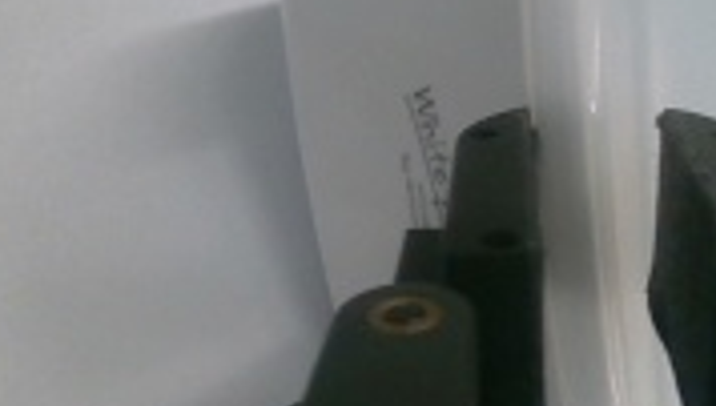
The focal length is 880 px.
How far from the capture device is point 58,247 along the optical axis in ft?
0.48

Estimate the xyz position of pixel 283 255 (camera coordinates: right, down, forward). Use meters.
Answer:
(-0.013, 0.010, 0.167)

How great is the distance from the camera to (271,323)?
0.530 feet

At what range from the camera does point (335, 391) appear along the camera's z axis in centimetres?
6.8

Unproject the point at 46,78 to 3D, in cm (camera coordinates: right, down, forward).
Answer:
(-4.8, -2.0, 15.2)

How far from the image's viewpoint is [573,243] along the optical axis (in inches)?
4.45

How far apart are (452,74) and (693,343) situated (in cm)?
6.8

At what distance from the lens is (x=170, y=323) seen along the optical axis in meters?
0.15

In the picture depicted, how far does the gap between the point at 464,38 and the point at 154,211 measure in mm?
60

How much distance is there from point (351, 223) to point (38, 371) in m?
0.06

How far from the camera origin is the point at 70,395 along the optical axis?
0.461ft

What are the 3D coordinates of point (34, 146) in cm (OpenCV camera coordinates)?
(-4.9, -0.9, 14.8)

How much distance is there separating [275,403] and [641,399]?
6.7cm

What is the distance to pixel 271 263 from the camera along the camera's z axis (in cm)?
16.5

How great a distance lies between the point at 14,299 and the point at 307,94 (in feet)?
0.19

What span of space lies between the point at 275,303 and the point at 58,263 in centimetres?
3.7

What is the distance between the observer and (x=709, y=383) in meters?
0.08

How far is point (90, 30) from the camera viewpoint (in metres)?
0.16
